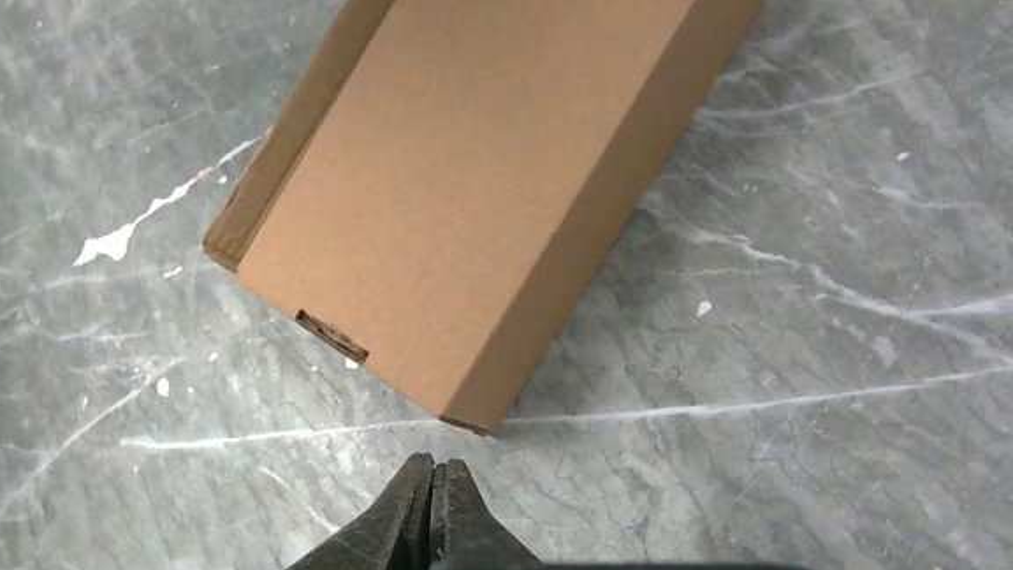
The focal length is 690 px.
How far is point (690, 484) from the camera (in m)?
0.221
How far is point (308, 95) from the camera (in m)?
0.248
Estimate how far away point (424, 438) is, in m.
0.256
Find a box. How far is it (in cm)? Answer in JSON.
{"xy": [479, 124], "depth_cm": 20.8}
